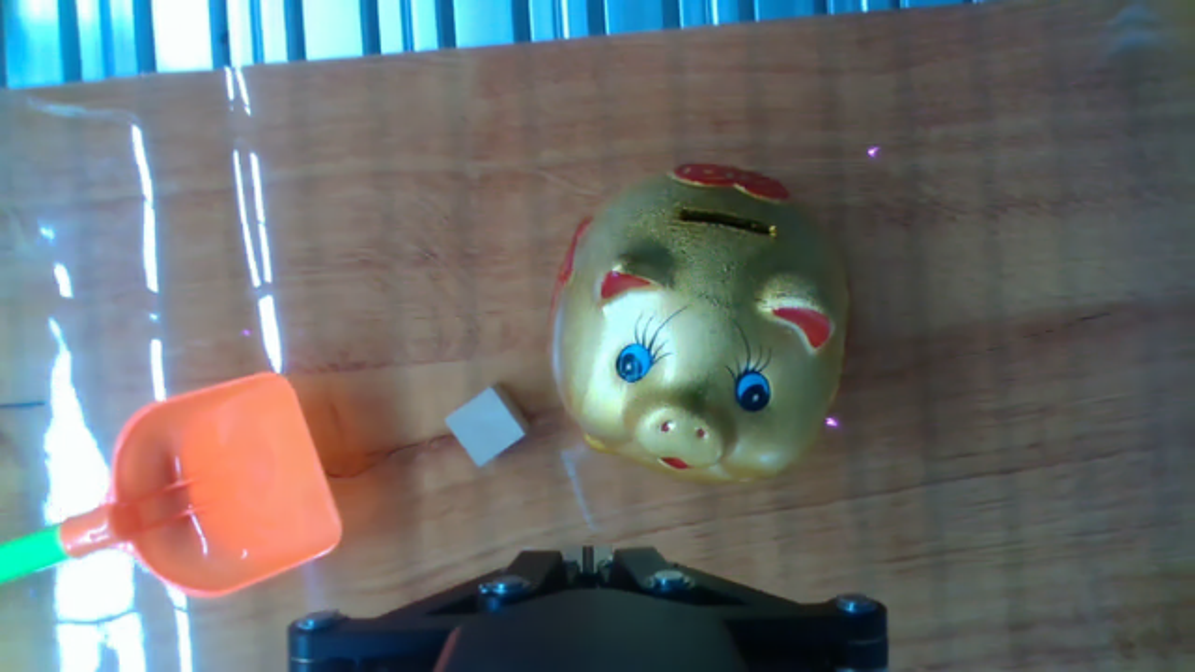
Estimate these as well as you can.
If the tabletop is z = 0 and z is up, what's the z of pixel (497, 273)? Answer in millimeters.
Its height is 0 mm.
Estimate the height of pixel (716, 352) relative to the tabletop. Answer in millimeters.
It's 141 mm up.
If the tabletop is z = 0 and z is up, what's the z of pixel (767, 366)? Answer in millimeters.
It's 137 mm up.
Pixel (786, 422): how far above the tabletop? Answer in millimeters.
Its height is 130 mm.
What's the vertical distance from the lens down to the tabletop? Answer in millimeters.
The camera is at 449 mm.
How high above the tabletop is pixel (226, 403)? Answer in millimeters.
Its height is 27 mm.
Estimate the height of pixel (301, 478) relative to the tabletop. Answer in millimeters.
Its height is 34 mm.
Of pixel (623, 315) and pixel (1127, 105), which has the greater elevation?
It's pixel (623, 315).
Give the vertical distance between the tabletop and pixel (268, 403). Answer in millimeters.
It's 35 mm up.
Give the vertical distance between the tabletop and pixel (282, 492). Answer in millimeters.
Its height is 26 mm.
